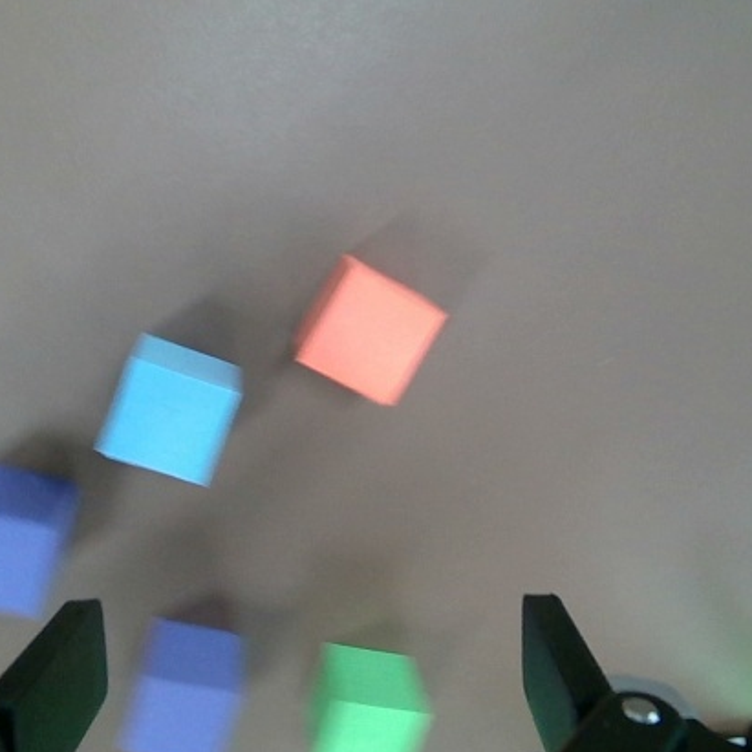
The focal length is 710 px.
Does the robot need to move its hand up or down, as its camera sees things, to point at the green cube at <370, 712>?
Down.

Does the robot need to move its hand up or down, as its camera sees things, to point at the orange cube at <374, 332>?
Up.

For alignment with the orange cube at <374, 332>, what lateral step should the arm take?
Right: 21 millimeters.

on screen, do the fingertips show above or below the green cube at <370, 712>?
Above.

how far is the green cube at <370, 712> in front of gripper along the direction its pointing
284 millimeters.

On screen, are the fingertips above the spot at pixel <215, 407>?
No.

